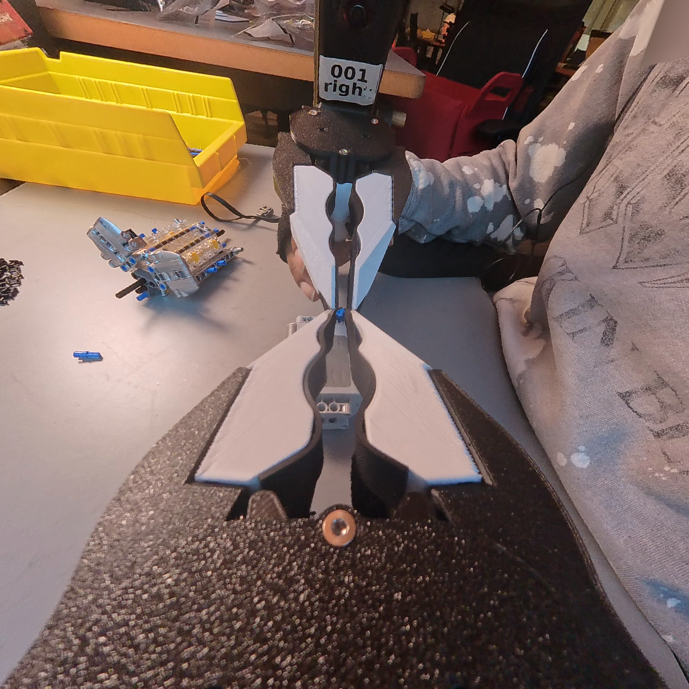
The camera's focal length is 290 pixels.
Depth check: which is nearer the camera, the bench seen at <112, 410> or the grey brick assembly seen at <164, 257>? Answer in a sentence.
Comparing the bench seen at <112, 410> with the grey brick assembly seen at <164, 257>, the nearer to the camera is the bench.
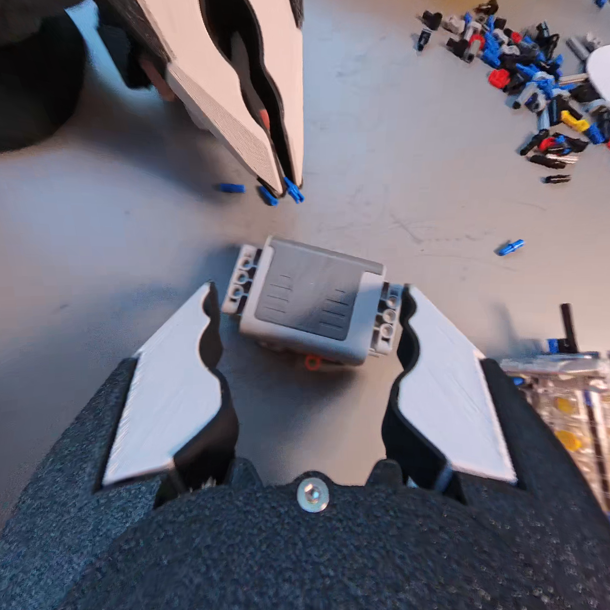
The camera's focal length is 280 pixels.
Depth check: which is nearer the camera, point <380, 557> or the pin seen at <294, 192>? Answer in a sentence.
Comparing point <380, 557> with the pin seen at <294, 192>, the nearer to the camera is point <380, 557>.
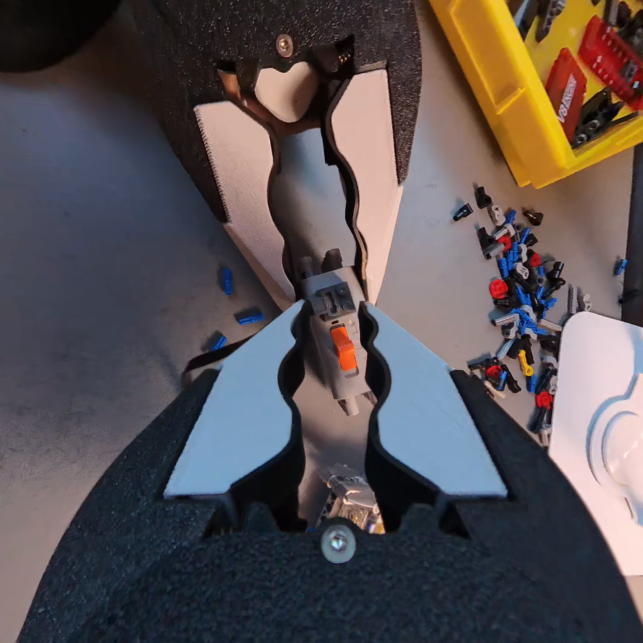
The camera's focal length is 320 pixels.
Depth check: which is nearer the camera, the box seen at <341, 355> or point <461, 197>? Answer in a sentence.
Comparing the box seen at <341, 355> with point <461, 197>, the nearer to the camera is the box seen at <341, 355>.
